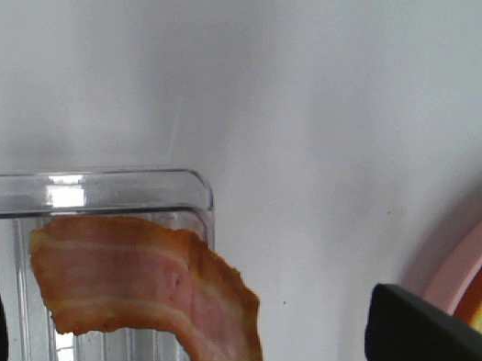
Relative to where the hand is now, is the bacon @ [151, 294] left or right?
left

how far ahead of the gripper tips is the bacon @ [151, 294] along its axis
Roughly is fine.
2 in

